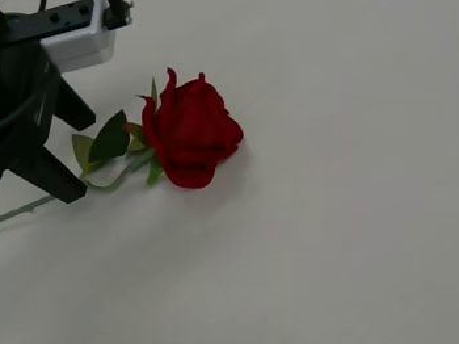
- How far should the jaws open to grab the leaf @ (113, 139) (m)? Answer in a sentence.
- The width of the leaf @ (113, 139) is 0.03 meters.
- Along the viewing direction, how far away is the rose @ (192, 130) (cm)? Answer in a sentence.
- Seen from the camera, the rose @ (192, 130) lies at a depth of 38 centimeters.
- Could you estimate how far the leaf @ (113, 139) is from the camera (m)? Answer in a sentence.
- The distance from the camera to the leaf @ (113, 139) is 0.45 meters.
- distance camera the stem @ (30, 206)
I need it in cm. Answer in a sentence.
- From where the picture was taken, the stem @ (30, 206) is about 49 centimeters away.
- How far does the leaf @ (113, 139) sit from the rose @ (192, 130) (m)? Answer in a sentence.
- In the real scene, the rose @ (192, 130) and the leaf @ (113, 139) are separated by 0.09 meters, point to point.
